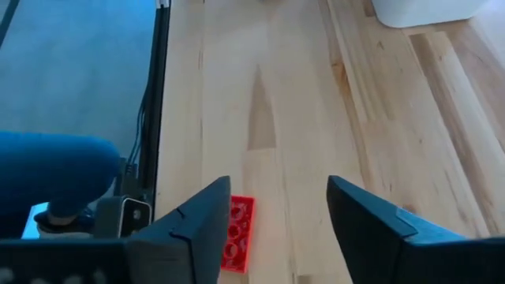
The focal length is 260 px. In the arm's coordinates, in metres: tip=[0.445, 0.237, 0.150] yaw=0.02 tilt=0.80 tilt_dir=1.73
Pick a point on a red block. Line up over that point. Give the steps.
Red block: at (233, 259)
Where the gripper would land: (291, 228)
Offset right in the image ≈ -0.050 m
Offset up in the image ≈ -0.028 m
Image right, in the arm's axes = (cos(yaw), sin(yaw)) = (cos(0.02), sin(0.02)) = (1.000, 0.020)
Image up, in the arm's axes = (-sin(yaw), cos(yaw)) = (-0.020, 1.000)
Move = offset right * image right + offset up * image up = -0.050 * (1.000, 0.020) + (-0.028) * (-0.020, 1.000) = (-0.049, -0.029) m
Goal = tip + move = (0.445, 0.237) + (-0.049, -0.029) = (0.396, 0.208) m
Length of the move = sqrt((-0.049)^2 + (-0.029)^2) = 0.057 m
Already lined up (within 0.02 m)? 0.057 >= 0.02, so no
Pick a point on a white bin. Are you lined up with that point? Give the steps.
White bin: at (400, 13)
Where the gripper would land: (291, 228)
Offset right in the image ≈ 0.142 m
Offset up in the image ≈ 0.239 m
Image right, in the arm's axes = (cos(yaw), sin(yaw)) = (cos(0.02), sin(0.02)) = (1.000, 0.020)
Image up, in the arm's axes = (-sin(yaw), cos(yaw)) = (-0.020, 1.000)
Move = offset right * image right + offset up * image up = 0.142 * (1.000, 0.020) + 0.239 * (-0.020, 1.000) = (0.137, 0.242) m
Goal = tip + move = (0.445, 0.237) + (0.137, 0.242) = (0.582, 0.479) m
Length of the move = sqrt(0.137^2 + 0.242^2) = 0.278 m
Lined up (within 0.02 m)? 0.278 >= 0.02, so no
